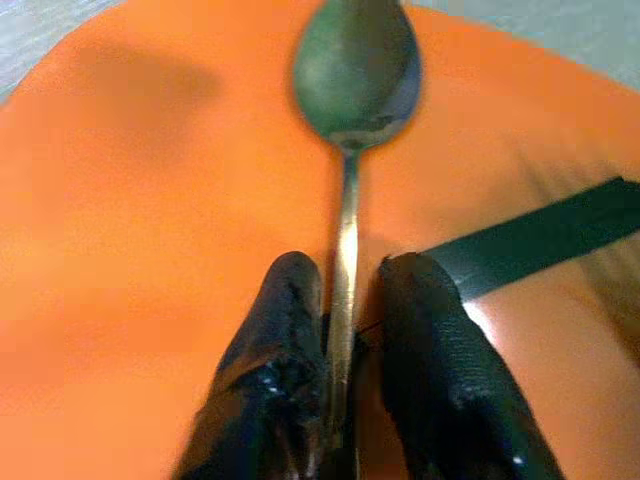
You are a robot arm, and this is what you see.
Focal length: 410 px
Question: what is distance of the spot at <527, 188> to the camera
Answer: 4.3 inches

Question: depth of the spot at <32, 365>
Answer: 3.6 inches

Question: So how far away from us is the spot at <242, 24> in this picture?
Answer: 4.7 inches

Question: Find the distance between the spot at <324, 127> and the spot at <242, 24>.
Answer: 1.6 inches

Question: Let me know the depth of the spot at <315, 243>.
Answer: 4.1 inches

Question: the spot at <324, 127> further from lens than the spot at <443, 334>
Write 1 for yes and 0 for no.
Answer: 1

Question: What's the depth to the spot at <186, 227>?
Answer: 4.1 inches

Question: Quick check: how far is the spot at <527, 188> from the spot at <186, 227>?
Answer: 3.6 inches

